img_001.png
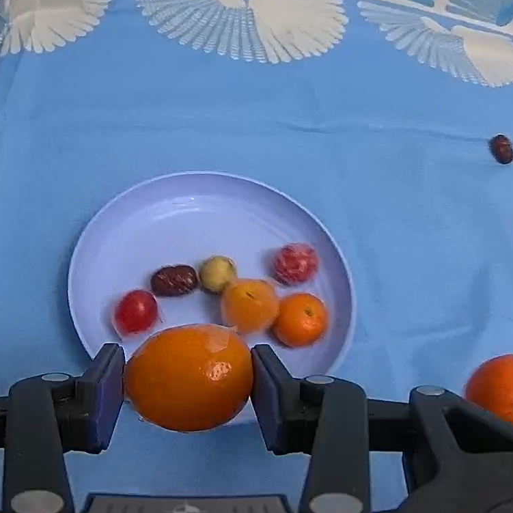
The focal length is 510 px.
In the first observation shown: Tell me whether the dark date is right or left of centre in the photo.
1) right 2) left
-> 2
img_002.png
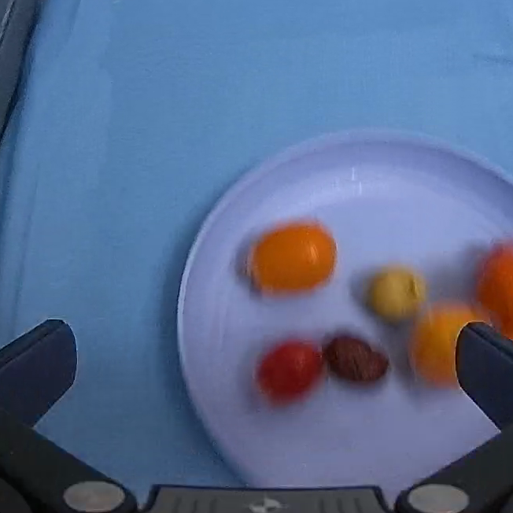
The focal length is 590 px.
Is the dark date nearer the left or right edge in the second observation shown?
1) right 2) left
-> 1
